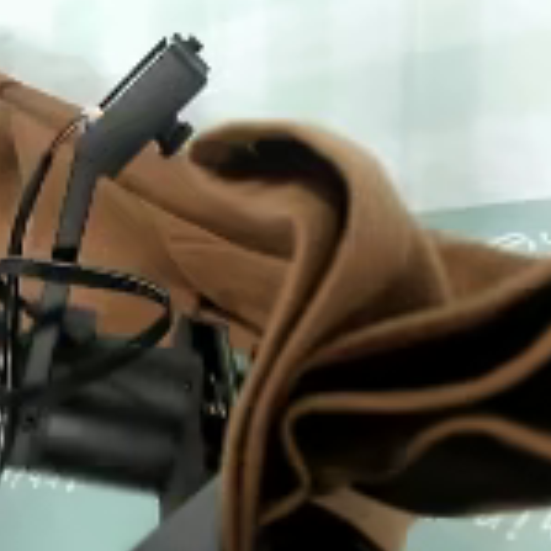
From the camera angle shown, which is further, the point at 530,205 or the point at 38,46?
the point at 38,46

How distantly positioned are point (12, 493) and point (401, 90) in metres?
0.343

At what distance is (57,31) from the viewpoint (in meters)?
0.550

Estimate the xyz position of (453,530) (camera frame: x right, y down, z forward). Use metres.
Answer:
(0.083, 0.119, 0.394)

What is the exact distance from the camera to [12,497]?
0.532 meters

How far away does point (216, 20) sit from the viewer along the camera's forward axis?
0.491m

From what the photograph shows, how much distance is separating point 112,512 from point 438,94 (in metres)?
0.295

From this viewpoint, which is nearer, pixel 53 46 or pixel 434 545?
pixel 434 545

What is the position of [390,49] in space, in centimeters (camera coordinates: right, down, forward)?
(5.7, -11.3, 43.9)

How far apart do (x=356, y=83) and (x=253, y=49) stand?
6.8 centimetres

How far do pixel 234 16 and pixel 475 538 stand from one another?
30.5cm

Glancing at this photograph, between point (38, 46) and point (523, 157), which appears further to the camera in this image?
point (38, 46)

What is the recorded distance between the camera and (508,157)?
1.328ft

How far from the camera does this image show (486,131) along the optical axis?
0.411 meters

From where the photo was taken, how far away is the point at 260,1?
1.566 ft

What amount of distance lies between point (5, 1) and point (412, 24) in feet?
0.956

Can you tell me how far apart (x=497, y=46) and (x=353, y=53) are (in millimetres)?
74

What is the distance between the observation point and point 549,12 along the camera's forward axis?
15.86 inches

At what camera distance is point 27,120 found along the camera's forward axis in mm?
524

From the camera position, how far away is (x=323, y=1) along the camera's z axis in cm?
45.9

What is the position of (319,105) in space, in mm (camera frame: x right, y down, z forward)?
(23, -89, 455)
